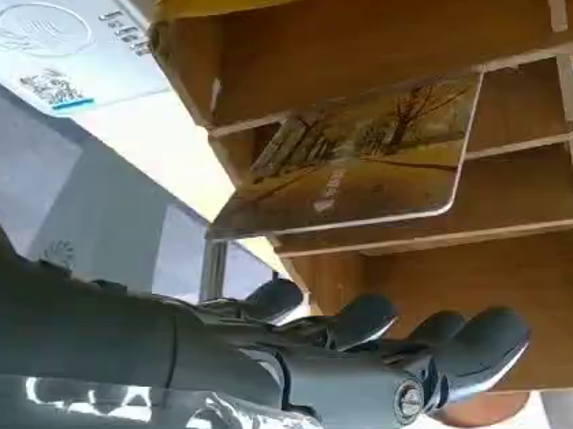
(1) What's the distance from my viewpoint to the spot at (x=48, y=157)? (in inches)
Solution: 79.8 in
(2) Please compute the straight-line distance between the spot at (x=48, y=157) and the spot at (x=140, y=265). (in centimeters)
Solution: 82.3 cm
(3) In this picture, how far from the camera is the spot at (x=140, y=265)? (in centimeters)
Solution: 140.5 cm
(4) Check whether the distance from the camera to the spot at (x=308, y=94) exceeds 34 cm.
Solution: no
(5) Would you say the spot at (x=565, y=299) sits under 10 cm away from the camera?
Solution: no
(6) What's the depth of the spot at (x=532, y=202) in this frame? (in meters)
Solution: 0.169 m
